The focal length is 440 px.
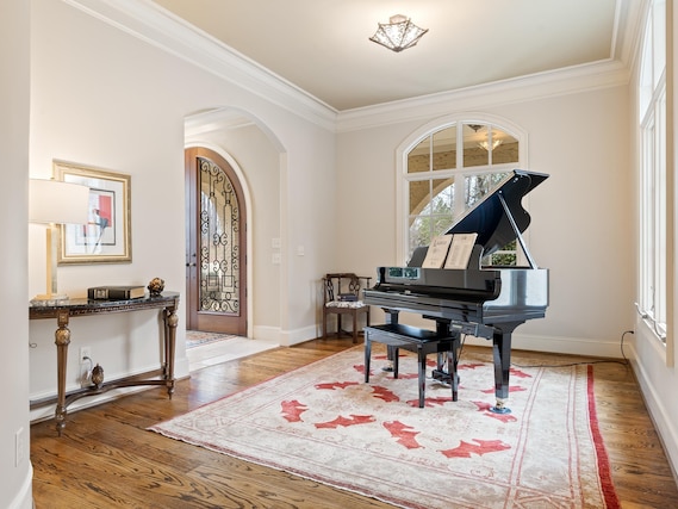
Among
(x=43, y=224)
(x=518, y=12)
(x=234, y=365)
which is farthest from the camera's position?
(x=234, y=365)

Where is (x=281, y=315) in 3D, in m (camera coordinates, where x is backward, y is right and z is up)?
(-5.22, -0.68, -0.72)

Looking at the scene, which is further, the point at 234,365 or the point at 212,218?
the point at 212,218

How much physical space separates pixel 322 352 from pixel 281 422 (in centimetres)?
206

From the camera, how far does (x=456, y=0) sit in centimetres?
332

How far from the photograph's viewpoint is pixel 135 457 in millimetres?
2275

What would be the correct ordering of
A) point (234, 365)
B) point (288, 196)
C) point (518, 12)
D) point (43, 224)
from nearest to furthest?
1. point (43, 224)
2. point (518, 12)
3. point (234, 365)
4. point (288, 196)

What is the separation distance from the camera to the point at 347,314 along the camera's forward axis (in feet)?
18.4

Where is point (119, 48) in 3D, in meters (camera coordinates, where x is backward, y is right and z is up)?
(-3.27, -1.65, 1.55)

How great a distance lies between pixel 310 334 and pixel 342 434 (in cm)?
298

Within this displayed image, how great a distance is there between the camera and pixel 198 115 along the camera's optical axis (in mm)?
5571

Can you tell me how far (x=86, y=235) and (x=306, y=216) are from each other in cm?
283

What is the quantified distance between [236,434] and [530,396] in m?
2.15

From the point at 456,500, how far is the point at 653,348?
75.3 inches

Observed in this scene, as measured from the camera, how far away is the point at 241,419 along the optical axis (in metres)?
2.80

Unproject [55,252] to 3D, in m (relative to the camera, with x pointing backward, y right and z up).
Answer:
(-2.74, -1.79, 0.01)

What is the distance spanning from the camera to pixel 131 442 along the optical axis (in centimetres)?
245

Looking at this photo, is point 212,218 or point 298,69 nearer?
point 298,69

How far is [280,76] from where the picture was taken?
186 inches

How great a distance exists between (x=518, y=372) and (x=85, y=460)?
3.38 meters

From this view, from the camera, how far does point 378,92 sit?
523 centimetres

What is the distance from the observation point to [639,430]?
2.62 meters

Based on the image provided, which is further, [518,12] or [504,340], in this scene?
[518,12]
